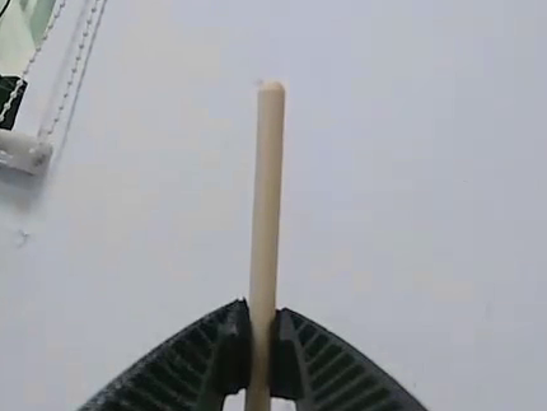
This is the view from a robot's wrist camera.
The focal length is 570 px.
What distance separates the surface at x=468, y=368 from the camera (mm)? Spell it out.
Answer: Three hundred forty-two millimetres.
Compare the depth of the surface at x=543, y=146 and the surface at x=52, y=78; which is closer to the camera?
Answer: The surface at x=543, y=146.
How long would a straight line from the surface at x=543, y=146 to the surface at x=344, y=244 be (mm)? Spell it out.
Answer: One hundred thirty-nine millimetres.
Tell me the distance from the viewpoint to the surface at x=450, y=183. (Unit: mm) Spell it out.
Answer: Three hundred sixty-one millimetres.
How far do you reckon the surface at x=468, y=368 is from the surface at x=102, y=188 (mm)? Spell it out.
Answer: Three hundred sixteen millimetres.
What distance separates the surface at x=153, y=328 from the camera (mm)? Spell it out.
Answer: Four hundred forty-two millimetres.
